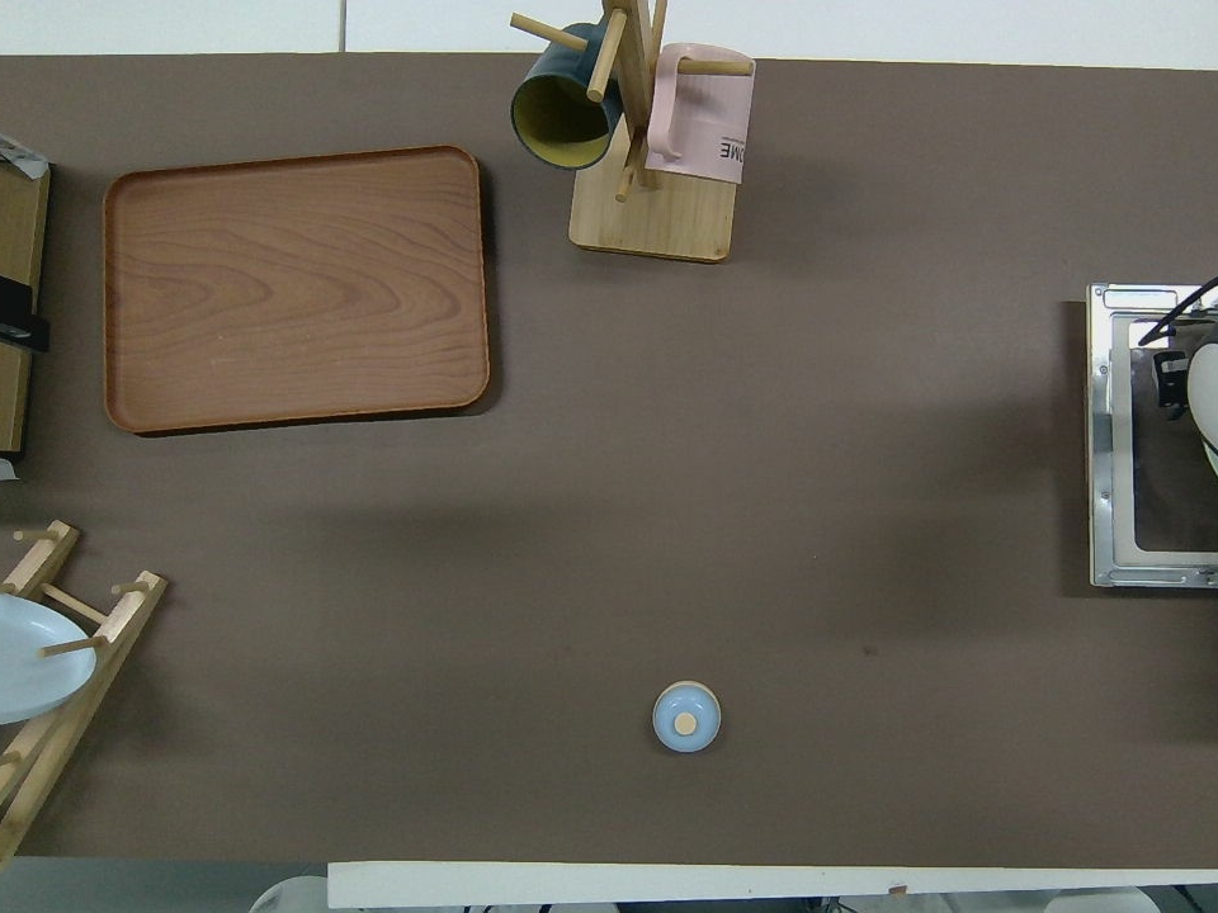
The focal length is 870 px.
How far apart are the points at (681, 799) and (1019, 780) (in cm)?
32.1
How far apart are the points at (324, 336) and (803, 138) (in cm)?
51.6
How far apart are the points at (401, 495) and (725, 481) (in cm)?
31.6
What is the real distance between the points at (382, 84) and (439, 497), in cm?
42.5
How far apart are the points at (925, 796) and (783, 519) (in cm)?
29.3
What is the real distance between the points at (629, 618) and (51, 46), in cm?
83.3
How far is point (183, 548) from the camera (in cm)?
84.1
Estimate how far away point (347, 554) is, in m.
0.839
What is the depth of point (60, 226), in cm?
87.7
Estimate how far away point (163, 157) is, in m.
0.879
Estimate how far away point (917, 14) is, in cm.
89.1
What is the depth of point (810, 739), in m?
0.832
